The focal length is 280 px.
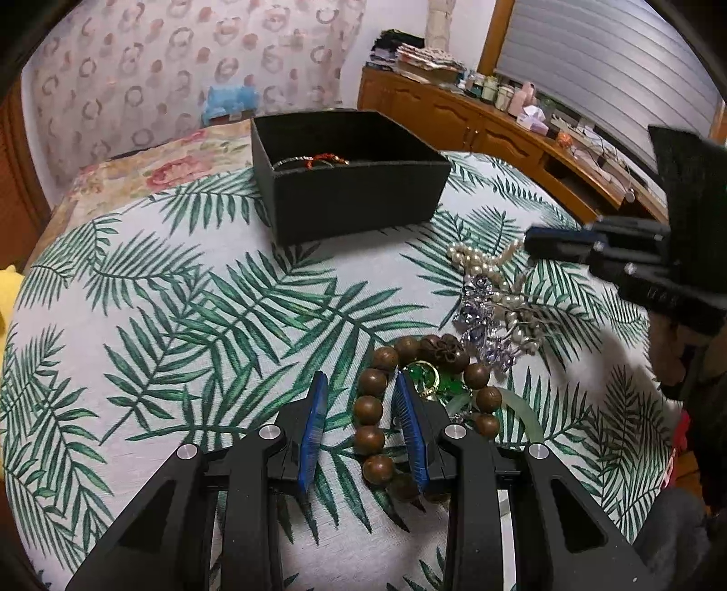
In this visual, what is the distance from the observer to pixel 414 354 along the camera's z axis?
14.0 centimetres

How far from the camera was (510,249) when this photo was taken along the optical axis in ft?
0.600

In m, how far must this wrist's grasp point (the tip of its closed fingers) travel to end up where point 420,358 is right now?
0.032

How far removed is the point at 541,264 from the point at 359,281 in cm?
17.7

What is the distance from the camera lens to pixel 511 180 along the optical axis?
0.328 m

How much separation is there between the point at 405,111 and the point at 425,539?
6.275ft

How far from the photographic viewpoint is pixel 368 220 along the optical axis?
0.626 feet

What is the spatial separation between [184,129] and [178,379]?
1.997m

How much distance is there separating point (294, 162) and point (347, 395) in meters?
0.214

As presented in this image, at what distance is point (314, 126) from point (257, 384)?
23.0cm

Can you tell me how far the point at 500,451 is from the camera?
0.072 meters

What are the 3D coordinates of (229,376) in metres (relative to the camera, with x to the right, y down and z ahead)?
(-0.066, 0.033, 0.125)

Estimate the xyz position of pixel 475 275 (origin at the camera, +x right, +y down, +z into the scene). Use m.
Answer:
(0.080, -0.025, 0.188)

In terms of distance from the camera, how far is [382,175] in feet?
0.530

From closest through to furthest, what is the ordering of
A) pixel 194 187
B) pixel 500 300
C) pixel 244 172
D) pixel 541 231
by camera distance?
pixel 541 231 → pixel 500 300 → pixel 194 187 → pixel 244 172

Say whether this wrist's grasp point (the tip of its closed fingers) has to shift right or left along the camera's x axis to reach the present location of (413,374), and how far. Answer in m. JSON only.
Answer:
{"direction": "right", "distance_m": 0.025}

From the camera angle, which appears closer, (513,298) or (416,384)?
(416,384)

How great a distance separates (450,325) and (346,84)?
221.6 cm

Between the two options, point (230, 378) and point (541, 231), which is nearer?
point (230, 378)

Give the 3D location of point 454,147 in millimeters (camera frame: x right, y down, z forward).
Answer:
(487, -867, 1265)

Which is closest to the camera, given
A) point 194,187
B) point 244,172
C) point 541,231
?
point 541,231

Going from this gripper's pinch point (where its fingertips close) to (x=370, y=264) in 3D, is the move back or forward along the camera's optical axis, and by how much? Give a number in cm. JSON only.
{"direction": "forward", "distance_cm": 5.1}

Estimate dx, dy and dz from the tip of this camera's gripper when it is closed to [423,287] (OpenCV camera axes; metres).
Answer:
(0.039, -0.049, 0.048)

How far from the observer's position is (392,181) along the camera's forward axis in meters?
0.169

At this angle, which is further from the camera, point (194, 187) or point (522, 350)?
point (194, 187)

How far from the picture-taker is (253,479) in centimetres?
5.8

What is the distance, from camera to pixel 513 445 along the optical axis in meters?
0.125
